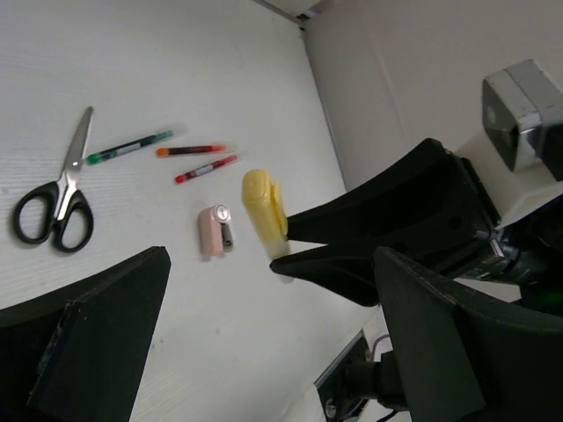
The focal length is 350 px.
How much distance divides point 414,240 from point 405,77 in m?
0.693

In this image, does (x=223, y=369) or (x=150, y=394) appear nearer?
(x=150, y=394)

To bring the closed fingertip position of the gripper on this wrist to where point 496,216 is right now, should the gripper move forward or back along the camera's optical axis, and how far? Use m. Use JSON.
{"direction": "forward", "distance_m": 0.036}

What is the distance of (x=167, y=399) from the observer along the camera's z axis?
36.0 cm

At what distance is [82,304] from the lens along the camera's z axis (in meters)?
0.087

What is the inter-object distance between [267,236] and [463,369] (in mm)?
131

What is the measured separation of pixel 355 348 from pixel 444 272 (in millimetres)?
523

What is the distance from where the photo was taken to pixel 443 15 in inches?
27.75

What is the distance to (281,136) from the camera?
64.2 cm

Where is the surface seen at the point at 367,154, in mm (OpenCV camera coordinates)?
(204, -151, 842)

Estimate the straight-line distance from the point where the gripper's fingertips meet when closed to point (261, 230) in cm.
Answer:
4.3

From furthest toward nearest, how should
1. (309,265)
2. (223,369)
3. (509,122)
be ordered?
(223,369) → (309,265) → (509,122)

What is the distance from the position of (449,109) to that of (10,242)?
2.536ft

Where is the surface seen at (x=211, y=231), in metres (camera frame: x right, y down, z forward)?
(-0.091, 0.020, 0.432)

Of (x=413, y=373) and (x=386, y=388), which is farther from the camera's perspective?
(x=386, y=388)

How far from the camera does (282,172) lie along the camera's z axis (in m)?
0.619

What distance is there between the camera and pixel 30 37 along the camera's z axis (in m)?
0.330

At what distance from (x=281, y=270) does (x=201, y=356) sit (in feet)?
0.811

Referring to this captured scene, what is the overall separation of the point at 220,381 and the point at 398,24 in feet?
2.597

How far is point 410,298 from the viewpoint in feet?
0.359

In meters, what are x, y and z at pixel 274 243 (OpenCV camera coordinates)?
(-0.005, 0.016, 0.203)

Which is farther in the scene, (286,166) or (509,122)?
(286,166)

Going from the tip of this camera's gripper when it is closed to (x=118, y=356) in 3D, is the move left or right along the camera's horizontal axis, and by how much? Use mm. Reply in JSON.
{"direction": "left", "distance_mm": 45}

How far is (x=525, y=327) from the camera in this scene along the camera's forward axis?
60 mm

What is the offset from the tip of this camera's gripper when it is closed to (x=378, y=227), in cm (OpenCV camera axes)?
(7.1, -0.8, 8.7)

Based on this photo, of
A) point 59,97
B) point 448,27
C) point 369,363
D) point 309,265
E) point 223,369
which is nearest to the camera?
point 309,265

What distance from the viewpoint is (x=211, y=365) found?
0.412 metres
